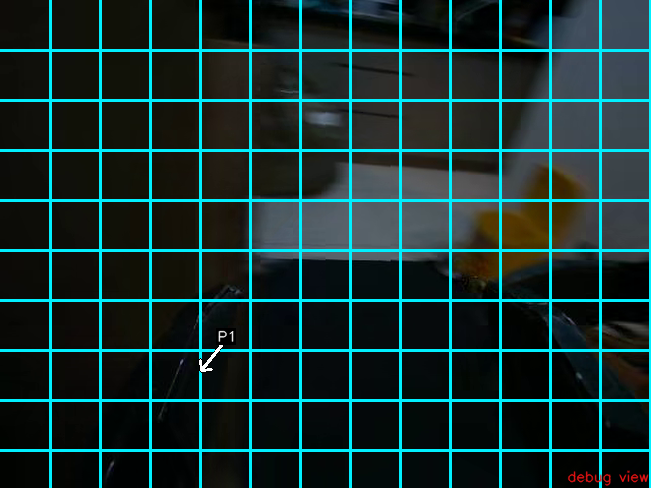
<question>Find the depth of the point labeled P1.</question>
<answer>Around 7.7 cm.</answer>
